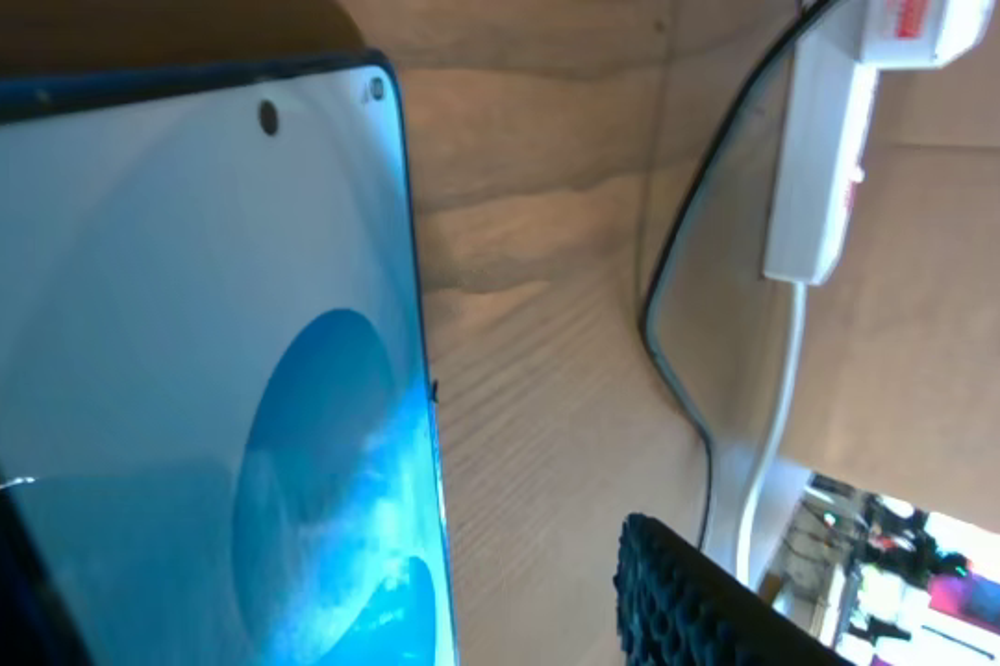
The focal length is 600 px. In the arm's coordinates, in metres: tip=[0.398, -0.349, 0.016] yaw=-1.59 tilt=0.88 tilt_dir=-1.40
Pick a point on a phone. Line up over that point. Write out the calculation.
Phone: at (136, 267)
Going straight down, the gripper lands at: (395, 523)
Gap right in the picture ≈ -0.036 m
Gap up in the picture ≈ 0.048 m
Picture right, in the arm's axes = (cos(yaw), sin(yaw)) = (cos(-1.59), sin(-1.59)) = (-0.019, -1.000)
Picture up, in the arm's axes = (-sin(yaw), cos(yaw)) = (1.000, -0.019)
Move = gap right × picture right + gap up × picture up = -0.036 × (-0.019, -1.000) + 0.048 × (1.000, -0.019) = (0.049, 0.035) m
Target = tip + move = (0.398, -0.349) + (0.049, 0.035) = (0.447, -0.314) m
Length of the move = √(0.049² + 0.035²) = 0.060 m
Already lined up (within 0.02 m)? 0.060 ≥ 0.02, so no
